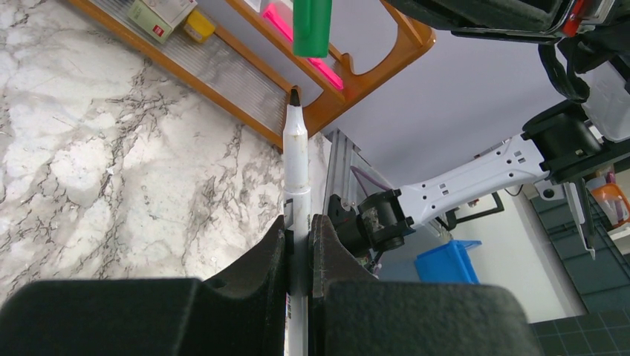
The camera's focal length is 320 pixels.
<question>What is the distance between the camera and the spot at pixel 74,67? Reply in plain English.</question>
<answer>The spot at pixel 74,67 appears at a camera distance of 36.6 centimeters.</answer>
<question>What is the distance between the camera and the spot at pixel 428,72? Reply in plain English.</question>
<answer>The spot at pixel 428,72 appears at a camera distance of 67.2 centimeters.</answer>
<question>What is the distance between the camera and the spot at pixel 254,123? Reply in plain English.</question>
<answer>The spot at pixel 254,123 appears at a camera distance of 53.4 centimeters.</answer>
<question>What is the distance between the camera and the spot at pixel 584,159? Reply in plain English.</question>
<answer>The spot at pixel 584,159 appears at a camera distance of 39.1 centimeters.</answer>
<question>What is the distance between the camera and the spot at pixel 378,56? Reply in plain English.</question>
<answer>The spot at pixel 378,56 appears at a camera distance of 65.6 centimeters.</answer>
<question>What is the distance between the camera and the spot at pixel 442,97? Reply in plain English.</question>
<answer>The spot at pixel 442,97 appears at a camera distance of 71.1 centimeters.</answer>
